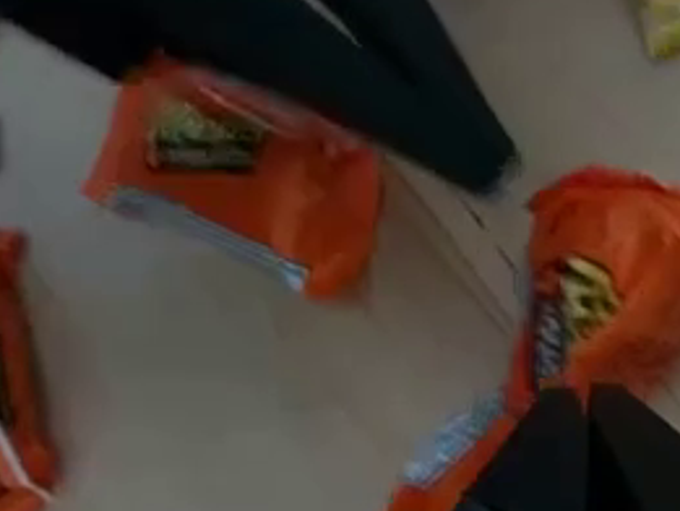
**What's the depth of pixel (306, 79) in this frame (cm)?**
13.2 centimeters.

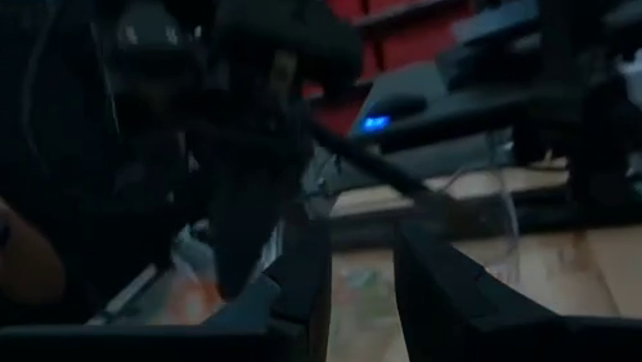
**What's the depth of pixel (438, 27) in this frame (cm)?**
223.0 centimeters.

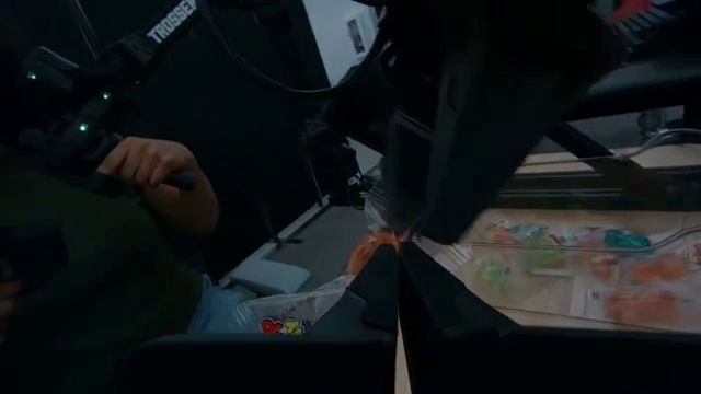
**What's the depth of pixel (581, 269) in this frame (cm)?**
35.6 centimeters.

